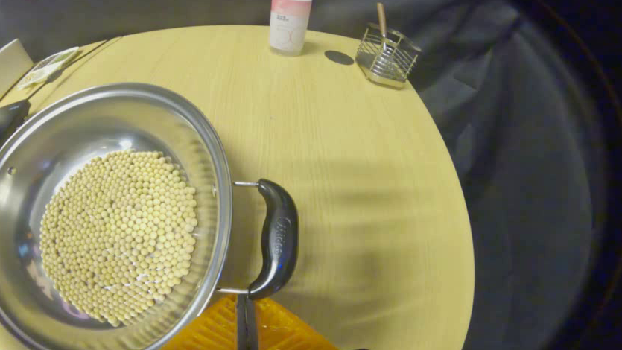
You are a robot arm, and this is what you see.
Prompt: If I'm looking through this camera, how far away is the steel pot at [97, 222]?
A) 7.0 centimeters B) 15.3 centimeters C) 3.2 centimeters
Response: B)

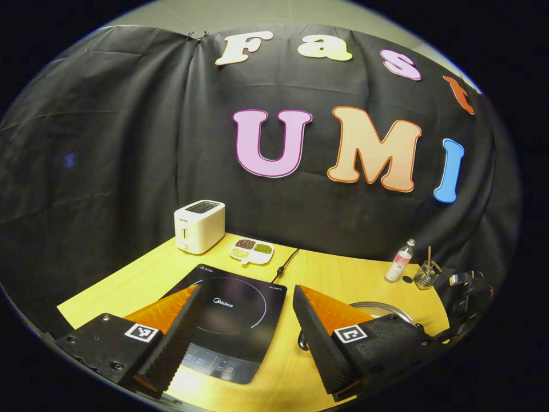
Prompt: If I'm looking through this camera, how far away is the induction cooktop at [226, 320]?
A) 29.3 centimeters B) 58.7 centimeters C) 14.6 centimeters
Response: A)

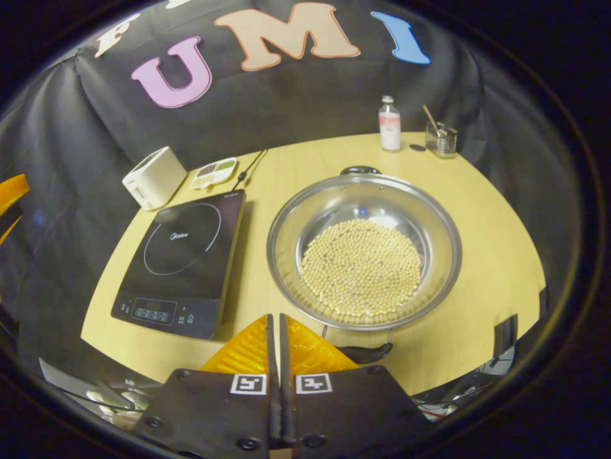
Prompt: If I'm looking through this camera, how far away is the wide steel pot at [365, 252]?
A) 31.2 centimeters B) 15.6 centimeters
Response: A)

